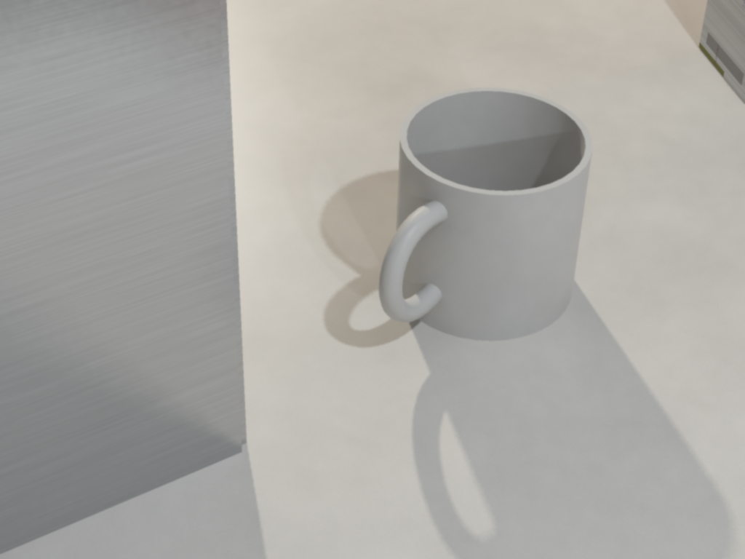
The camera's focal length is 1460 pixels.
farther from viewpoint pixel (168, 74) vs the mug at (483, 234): the mug at (483, 234)
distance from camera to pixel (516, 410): 24 inches
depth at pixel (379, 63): 33 inches
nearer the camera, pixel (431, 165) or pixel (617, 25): pixel (431, 165)
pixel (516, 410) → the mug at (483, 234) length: 3 inches
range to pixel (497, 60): 33 inches
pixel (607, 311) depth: 26 inches
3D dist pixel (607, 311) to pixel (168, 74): 11 inches
